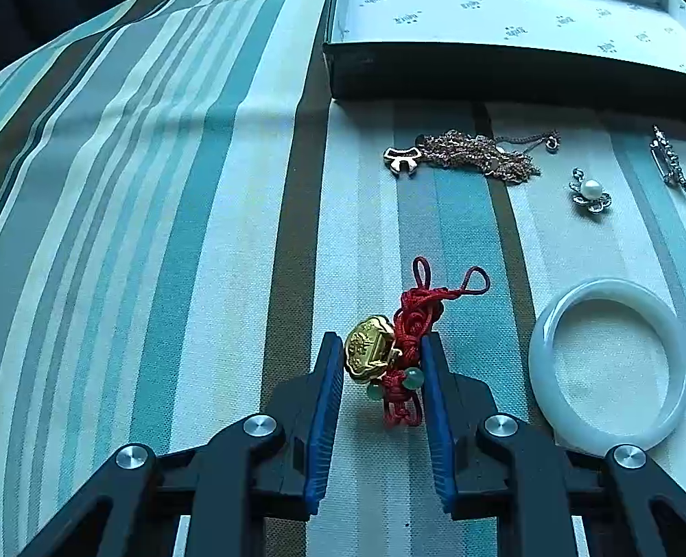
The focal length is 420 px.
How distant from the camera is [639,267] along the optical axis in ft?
0.49

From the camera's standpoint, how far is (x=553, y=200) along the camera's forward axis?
16.9cm

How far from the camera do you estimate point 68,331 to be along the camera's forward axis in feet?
0.52

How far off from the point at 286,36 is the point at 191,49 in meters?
0.07

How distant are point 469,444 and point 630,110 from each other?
22.8 centimetres

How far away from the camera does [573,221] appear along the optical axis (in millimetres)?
163

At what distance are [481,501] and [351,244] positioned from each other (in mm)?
119

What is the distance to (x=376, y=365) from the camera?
0.12 metres

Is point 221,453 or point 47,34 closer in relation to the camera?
point 221,453

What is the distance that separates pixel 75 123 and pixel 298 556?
27.9 centimetres

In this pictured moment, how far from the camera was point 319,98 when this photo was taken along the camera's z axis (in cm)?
21.2

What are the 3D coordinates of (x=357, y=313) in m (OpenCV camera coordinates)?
(0.005, 0.013, 0.153)

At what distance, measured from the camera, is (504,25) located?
244 millimetres

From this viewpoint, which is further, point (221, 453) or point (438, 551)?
point (438, 551)

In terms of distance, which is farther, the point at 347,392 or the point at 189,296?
the point at 189,296

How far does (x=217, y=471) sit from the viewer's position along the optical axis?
0.07m

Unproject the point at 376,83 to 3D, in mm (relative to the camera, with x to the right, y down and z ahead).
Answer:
(16, -99, 198)

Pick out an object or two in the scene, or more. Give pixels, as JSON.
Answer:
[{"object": "bangle", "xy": [608, 362]}]
